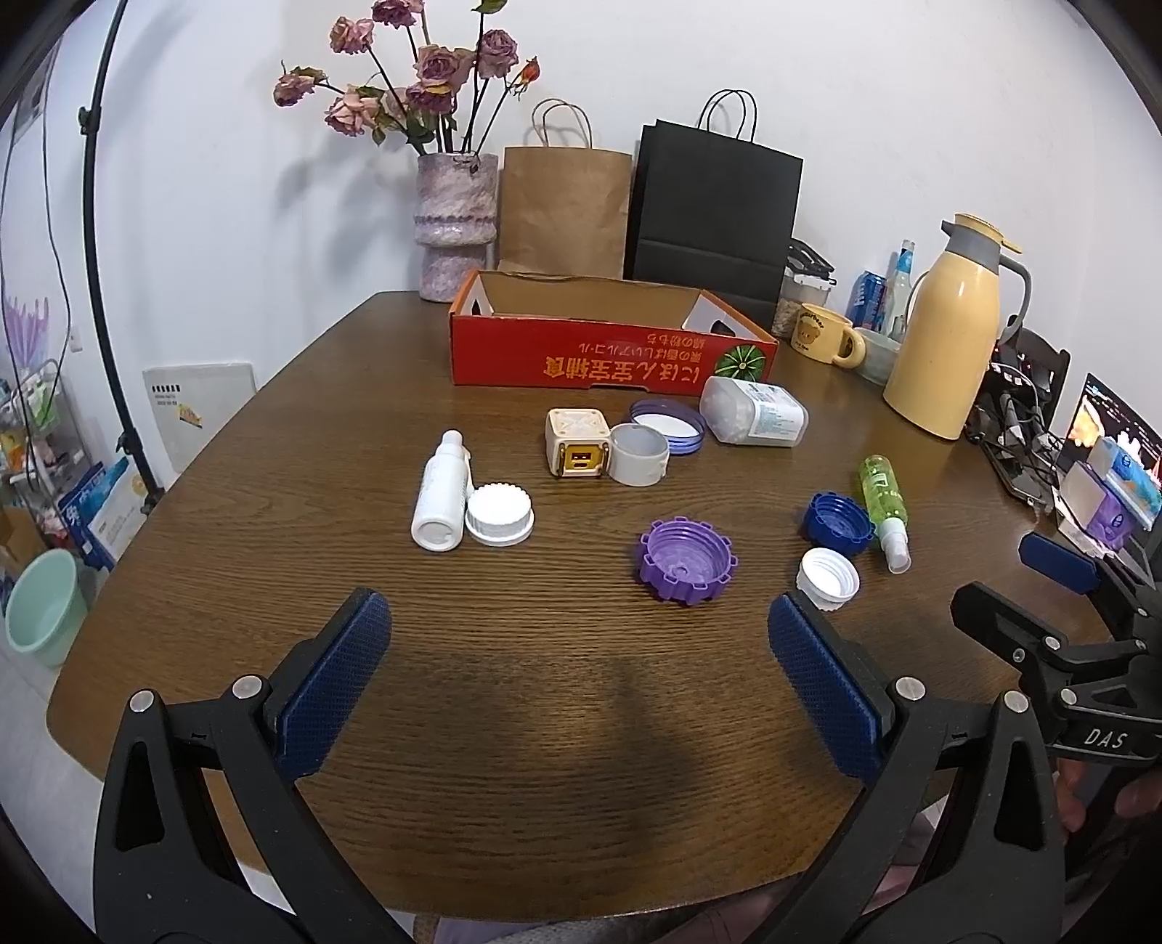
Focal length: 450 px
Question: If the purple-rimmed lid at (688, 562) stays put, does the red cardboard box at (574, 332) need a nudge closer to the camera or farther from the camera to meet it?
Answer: closer

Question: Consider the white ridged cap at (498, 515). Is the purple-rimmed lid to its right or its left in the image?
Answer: right

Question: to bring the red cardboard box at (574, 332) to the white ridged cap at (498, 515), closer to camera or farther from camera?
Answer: closer

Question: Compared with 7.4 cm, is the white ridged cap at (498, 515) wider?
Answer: nope

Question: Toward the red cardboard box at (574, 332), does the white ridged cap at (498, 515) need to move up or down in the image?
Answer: up

